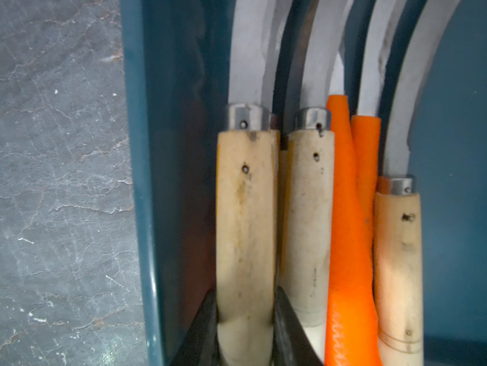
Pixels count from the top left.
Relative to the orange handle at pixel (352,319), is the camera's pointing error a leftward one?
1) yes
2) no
1) yes
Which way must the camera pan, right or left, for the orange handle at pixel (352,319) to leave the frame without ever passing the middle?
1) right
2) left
2) left
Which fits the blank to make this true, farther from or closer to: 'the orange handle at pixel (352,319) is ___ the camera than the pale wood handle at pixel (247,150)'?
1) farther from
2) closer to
1) farther from
